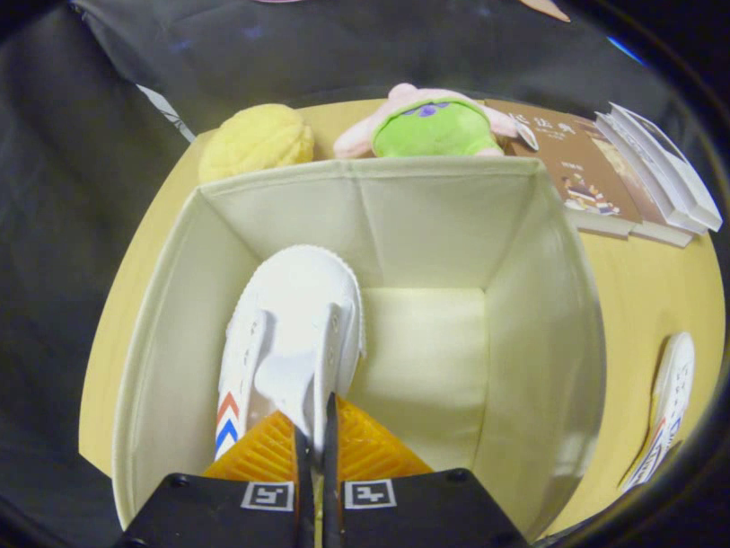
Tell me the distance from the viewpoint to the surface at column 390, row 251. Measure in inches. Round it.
Its depth is about 9 in.

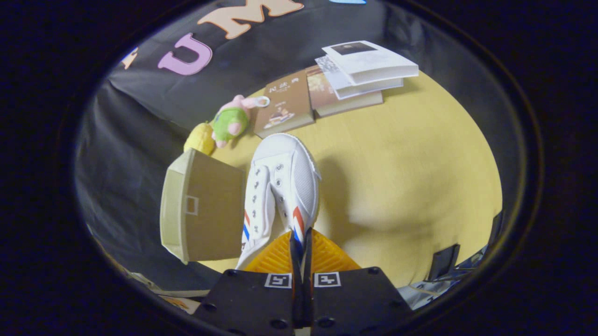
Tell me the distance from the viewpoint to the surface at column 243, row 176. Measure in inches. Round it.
Its depth is about 16 in.

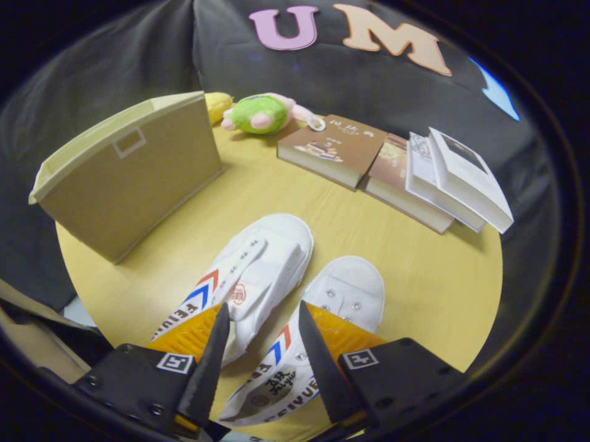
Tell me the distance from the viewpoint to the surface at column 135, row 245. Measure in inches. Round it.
Its depth is about 9 in.

